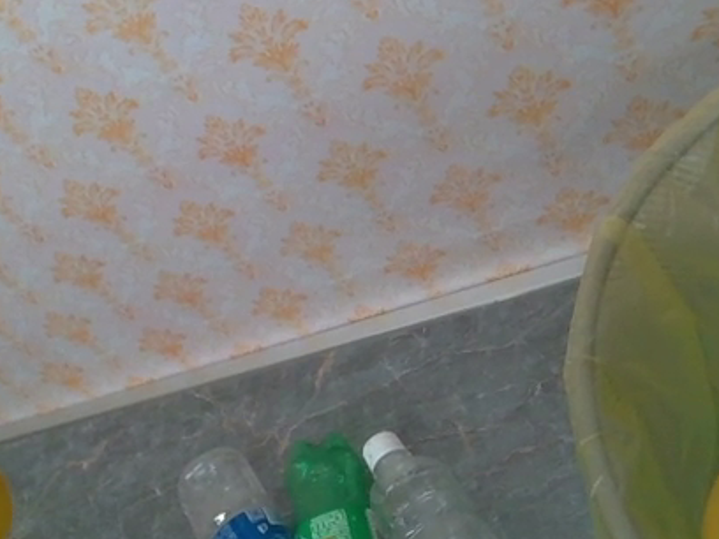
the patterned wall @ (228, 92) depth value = 0.49 m
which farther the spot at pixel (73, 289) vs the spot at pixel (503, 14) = The spot at pixel (73, 289)
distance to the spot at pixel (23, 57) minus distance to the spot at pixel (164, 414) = -0.24 m
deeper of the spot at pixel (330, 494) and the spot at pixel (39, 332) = The spot at pixel (39, 332)
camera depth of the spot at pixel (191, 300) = 0.67 m
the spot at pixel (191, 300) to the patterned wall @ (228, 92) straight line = 0.25 m
